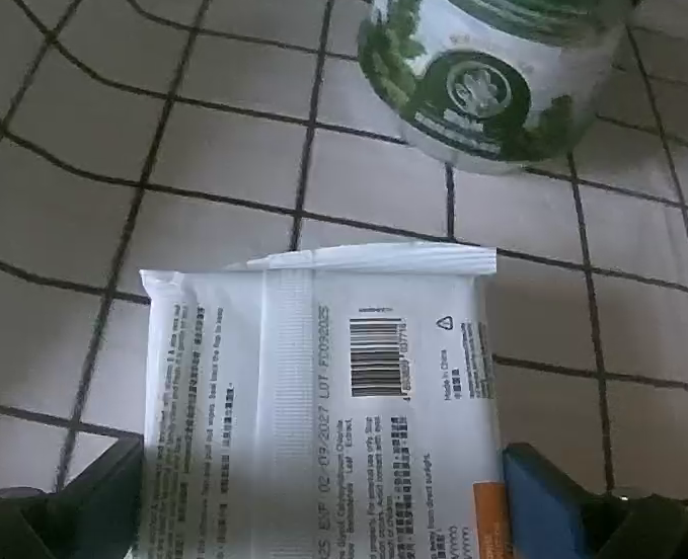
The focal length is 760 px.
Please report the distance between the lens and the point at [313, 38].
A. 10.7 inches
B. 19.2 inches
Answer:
A. 10.7 inches
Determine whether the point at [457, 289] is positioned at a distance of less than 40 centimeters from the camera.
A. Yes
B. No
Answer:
A. Yes
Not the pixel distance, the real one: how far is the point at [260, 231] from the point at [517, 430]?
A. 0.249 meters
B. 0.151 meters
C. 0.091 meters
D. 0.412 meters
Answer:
C. 0.091 meters
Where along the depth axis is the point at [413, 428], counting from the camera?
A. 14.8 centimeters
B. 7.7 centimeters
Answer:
A. 14.8 centimeters
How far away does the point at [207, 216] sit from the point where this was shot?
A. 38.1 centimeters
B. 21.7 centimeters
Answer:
B. 21.7 centimeters
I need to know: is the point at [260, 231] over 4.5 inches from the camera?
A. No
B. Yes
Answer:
B. Yes
